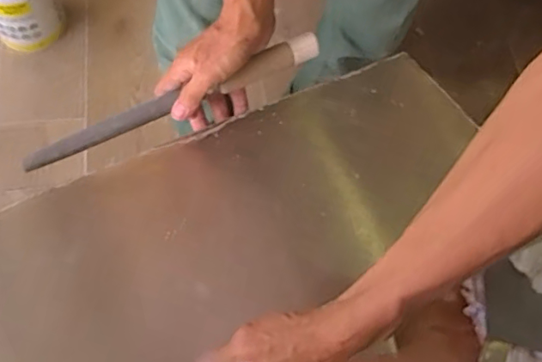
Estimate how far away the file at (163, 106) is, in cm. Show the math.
Edge pixels: (24, 160), (318, 41)
Real size ≈ 31.6 cm
Size in pixels = sqrt((318 - 24)^2 + (160 - 41)^2) = 317 px
Focal length ≈ 530 px
Distance = focal length * real size / size in pixels = 530 * 31.6 / 317 = 52.8 cm
